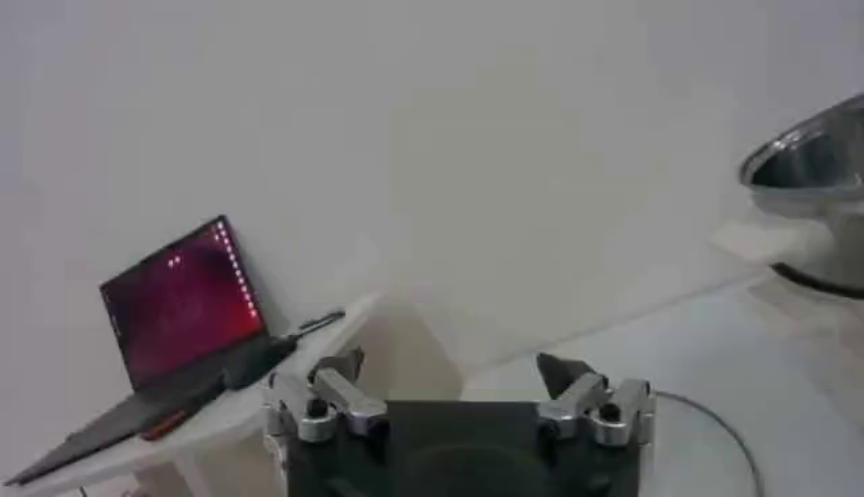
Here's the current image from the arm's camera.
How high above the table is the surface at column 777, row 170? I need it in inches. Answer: 7.8
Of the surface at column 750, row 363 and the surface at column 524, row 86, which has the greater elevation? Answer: surface at column 524, row 86
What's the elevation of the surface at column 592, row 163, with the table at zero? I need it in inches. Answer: 9.6
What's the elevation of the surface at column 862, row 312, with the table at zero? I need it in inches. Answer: 5.8
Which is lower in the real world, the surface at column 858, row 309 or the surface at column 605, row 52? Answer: surface at column 858, row 309
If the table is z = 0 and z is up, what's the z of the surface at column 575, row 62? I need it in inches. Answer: 15.0
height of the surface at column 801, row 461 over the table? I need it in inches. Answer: 0.0
